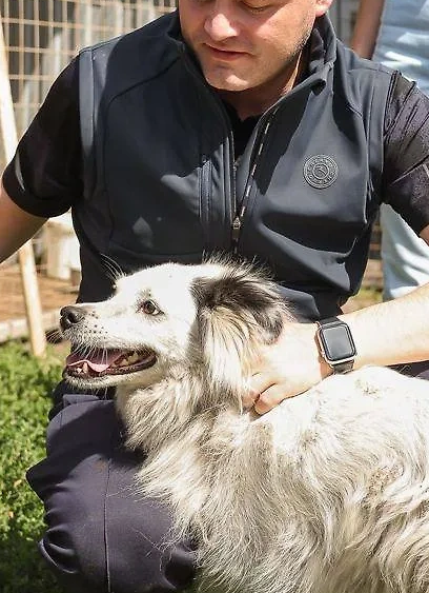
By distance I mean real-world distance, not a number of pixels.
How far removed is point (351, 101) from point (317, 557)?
39.0 inches

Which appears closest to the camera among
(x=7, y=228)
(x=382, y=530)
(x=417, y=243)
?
(x=382, y=530)

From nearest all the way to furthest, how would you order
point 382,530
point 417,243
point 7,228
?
point 382,530 → point 7,228 → point 417,243

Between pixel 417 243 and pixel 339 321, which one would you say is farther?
pixel 417 243

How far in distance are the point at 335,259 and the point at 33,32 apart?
5.73 m

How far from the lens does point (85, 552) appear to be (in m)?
2.89

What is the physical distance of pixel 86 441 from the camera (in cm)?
310

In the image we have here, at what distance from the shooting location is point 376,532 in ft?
8.55

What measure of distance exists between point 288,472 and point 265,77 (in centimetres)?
82

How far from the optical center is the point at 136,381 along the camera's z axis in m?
2.90

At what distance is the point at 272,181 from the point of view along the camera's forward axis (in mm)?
2881

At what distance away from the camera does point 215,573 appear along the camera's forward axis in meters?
2.83

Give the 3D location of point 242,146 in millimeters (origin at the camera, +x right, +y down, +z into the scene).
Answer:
(60, -328, 2899)

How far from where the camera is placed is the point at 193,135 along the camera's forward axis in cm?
290

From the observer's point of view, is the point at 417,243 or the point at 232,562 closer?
the point at 232,562

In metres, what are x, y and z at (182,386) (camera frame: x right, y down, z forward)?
(-0.07, 0.20, 2.84)

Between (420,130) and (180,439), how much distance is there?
86 cm

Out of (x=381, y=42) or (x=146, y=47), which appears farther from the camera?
(x=381, y=42)

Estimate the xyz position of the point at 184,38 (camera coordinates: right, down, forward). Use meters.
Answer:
(-0.07, -0.55, 2.83)

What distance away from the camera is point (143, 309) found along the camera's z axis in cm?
283

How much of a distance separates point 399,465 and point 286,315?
41 cm

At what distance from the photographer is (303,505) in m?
2.66

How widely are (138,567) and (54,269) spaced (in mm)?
6134
